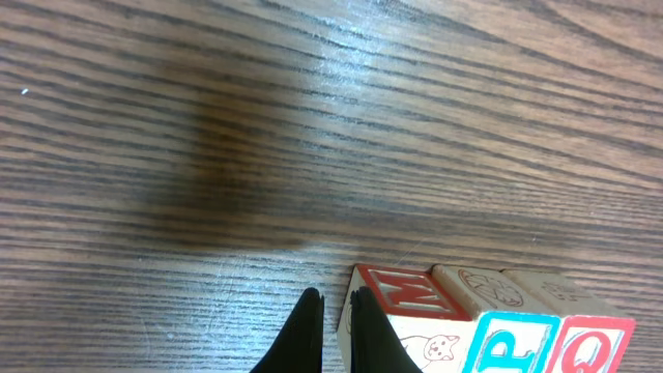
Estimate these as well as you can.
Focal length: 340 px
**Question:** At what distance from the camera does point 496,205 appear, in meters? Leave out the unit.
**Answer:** 0.124

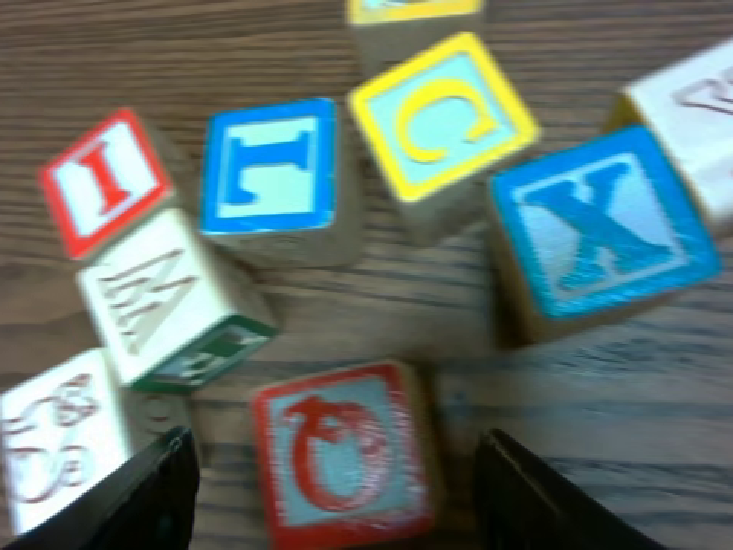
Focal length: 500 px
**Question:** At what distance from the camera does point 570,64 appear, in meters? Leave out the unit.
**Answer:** 0.131

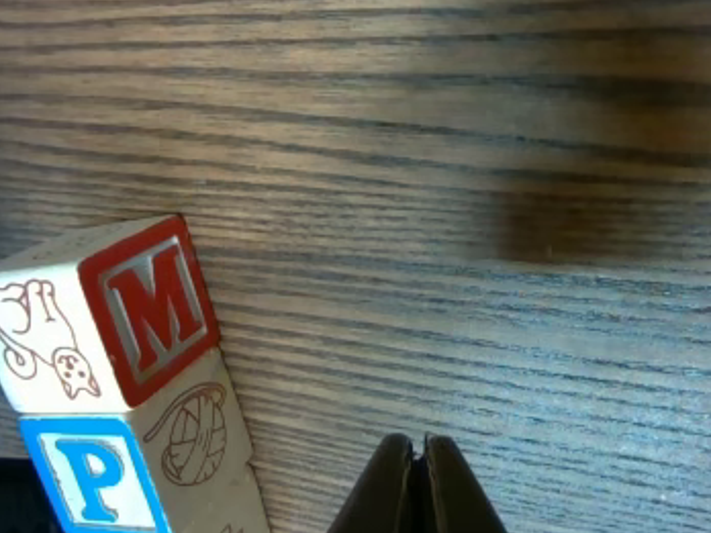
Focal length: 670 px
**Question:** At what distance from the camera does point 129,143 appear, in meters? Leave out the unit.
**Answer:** 0.143

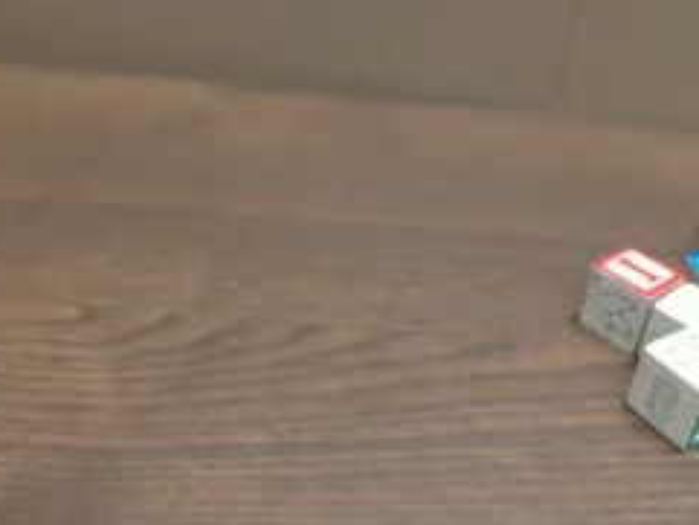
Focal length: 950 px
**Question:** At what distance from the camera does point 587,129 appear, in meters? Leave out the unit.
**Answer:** 0.612

